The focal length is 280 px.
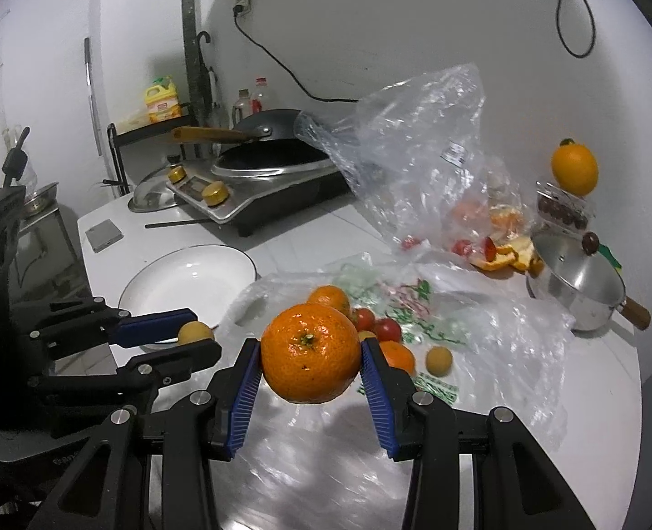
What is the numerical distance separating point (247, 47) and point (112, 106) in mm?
646

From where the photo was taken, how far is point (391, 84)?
0.568 metres

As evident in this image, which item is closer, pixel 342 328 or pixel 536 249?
pixel 342 328

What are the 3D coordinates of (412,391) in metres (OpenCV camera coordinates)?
(0.029, 0.041, 0.081)

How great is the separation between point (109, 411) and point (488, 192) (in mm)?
432

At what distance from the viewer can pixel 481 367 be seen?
215 mm

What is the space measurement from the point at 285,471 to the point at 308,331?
138mm

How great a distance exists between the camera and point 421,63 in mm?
491

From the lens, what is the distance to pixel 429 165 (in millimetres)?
345

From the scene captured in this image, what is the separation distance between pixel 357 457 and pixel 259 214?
0.364 m

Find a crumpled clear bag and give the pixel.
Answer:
(428,156)

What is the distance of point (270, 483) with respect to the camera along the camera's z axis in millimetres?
151

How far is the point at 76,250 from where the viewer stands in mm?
1144

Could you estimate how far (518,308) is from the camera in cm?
18.8

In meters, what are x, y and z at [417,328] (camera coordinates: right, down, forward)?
(0.094, 0.064, 0.271)

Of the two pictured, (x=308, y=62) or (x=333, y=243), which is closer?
(x=333, y=243)

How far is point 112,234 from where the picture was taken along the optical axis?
47.2 centimetres

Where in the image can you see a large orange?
(310, 352)

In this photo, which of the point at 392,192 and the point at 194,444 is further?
the point at 392,192

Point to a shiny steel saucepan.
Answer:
(578, 288)
